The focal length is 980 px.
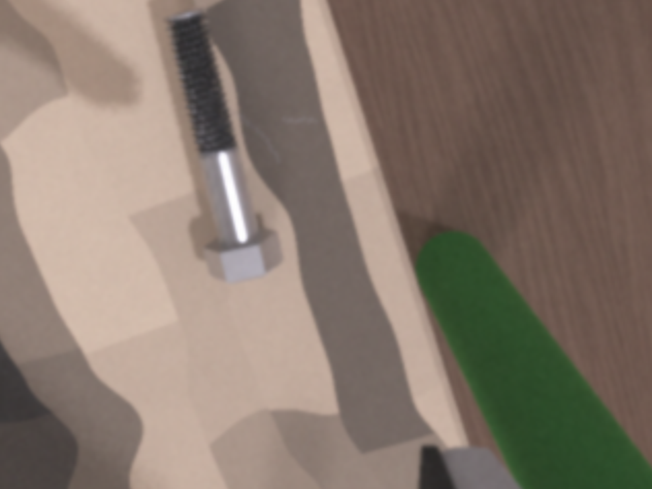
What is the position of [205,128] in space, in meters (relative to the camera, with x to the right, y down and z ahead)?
(-0.027, -0.026, 0.216)

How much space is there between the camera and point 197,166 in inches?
9.05

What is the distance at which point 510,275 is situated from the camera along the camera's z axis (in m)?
1.214

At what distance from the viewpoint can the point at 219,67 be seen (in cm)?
22.4

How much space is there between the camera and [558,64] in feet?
3.752

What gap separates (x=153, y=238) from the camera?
23.4cm

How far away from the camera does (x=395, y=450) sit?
0.255m

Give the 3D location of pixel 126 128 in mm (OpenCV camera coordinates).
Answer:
(-46, -27, 226)

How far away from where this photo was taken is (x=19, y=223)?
0.231m

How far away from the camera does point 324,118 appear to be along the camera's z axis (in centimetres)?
22.9
